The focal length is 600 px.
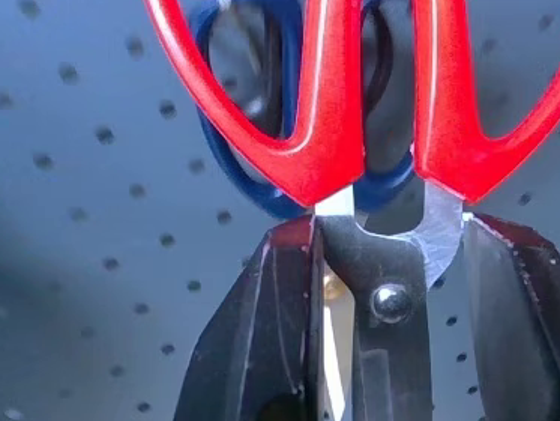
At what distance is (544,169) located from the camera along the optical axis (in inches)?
9.43

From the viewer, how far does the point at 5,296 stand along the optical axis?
0.248 m

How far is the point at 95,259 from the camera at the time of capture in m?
0.243

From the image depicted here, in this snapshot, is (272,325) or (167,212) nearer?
(272,325)

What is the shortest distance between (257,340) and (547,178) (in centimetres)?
20.8

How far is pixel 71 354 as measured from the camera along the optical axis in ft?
0.867

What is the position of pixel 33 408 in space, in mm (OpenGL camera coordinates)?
(-108, -87, -277)

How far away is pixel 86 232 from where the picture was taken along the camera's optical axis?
237mm

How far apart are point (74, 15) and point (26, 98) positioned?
0.034 m

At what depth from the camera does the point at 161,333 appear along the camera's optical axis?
10.31 inches

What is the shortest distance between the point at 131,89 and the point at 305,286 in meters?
0.152

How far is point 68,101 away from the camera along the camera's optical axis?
212 millimetres

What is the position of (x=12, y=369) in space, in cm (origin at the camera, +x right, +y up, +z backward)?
(-11.2, -6.7, -26.6)

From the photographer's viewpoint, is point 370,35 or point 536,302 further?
point 370,35

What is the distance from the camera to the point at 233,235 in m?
0.243

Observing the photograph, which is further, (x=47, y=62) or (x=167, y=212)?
(x=167, y=212)

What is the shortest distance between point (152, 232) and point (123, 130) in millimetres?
43
